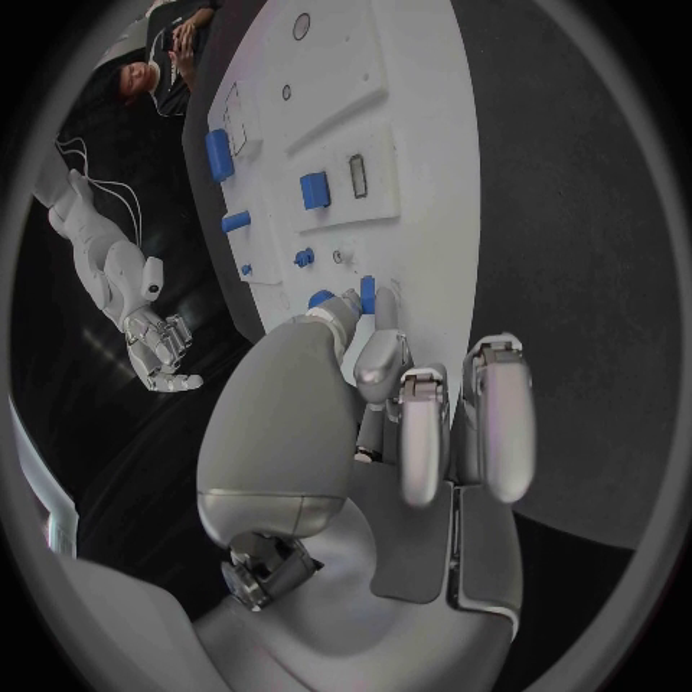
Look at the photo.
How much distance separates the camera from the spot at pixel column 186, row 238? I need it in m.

0.75 metres

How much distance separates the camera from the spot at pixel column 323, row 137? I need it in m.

0.12 metres

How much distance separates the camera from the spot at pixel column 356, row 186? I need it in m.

0.12 metres

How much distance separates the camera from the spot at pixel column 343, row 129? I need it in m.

0.11 metres

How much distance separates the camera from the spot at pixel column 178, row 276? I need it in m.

0.78 metres

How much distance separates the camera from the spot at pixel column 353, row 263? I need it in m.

0.17 metres

